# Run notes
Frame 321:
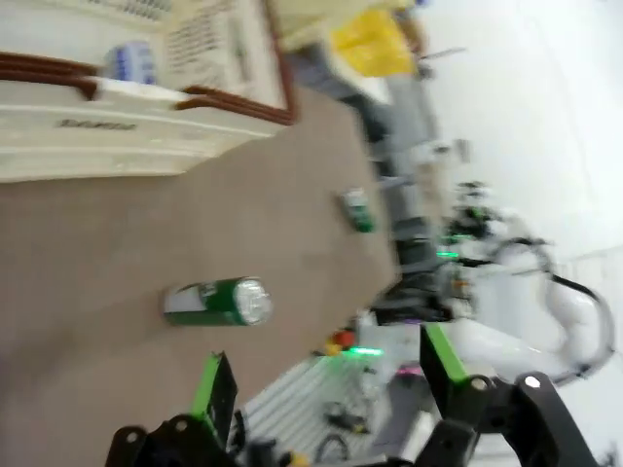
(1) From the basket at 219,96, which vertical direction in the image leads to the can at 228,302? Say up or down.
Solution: down
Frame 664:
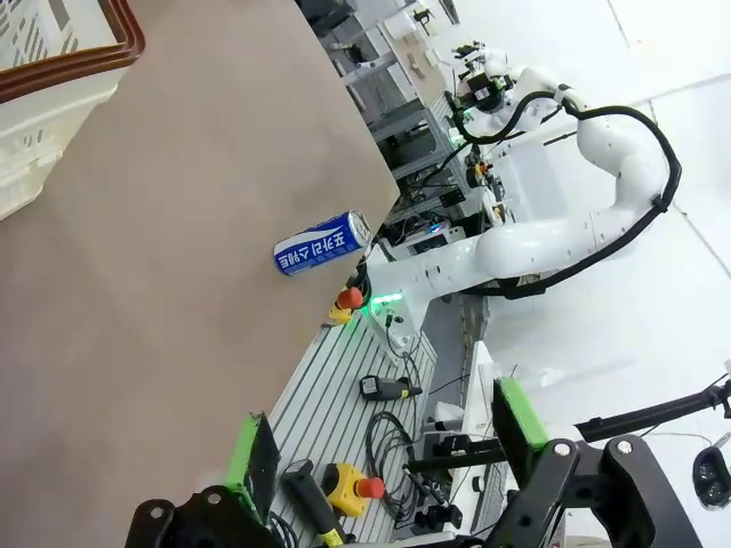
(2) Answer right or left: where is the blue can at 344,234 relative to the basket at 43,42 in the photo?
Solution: right
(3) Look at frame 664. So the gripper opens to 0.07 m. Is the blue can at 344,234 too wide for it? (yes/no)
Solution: no
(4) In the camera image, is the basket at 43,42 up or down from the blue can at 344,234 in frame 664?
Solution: up
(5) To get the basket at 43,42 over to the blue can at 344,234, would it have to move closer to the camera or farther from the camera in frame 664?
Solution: farther
